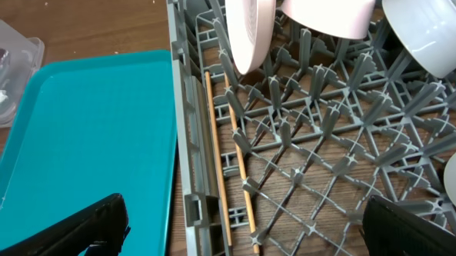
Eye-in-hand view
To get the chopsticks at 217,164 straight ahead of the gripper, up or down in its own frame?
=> down
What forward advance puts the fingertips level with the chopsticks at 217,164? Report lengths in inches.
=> 8.0
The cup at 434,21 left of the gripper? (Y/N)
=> N
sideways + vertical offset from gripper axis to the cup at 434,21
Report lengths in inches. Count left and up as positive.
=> (-7.3, +2.2)
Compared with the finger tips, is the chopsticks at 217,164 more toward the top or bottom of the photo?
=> top
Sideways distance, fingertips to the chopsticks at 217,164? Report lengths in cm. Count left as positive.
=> +3.7
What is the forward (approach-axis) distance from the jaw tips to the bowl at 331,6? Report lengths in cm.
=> 23.1
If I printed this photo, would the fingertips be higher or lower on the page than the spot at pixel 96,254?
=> higher
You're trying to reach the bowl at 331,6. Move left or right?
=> right
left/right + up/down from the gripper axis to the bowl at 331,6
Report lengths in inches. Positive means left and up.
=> (-3.8, +2.7)
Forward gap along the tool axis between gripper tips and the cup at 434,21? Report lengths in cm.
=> 18.9
